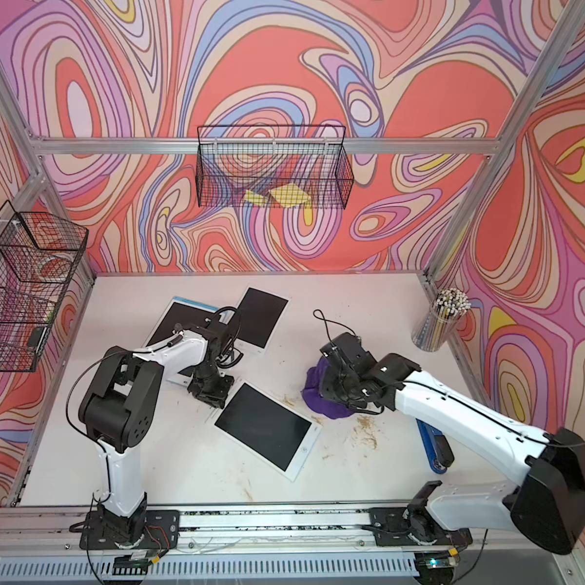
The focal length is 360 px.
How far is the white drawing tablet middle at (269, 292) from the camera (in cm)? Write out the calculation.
Actual size ≈ 14.4 cm
Opposite edges: (248, 285), (290, 299)
Size in pixels = √((290 - 248)² + (299 - 285)²) = 44 px
Distance = focal length × actual size / size in pixels = 360 × 14.4 / 44 = 117.8 cm
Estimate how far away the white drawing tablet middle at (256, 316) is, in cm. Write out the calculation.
Actual size ≈ 13.9 cm
Opposite edges: (237, 306), (276, 326)
Size in pixels = √((276 - 237)² + (326 - 306)²) = 44 px
Distance = focal length × actual size / size in pixels = 360 × 13.9 / 44 = 113.7 cm
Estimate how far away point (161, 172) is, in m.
0.992
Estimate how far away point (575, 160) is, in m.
0.716
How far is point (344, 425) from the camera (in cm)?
89.6
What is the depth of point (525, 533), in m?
0.458
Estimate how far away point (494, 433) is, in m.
0.460
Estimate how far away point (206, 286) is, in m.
1.262
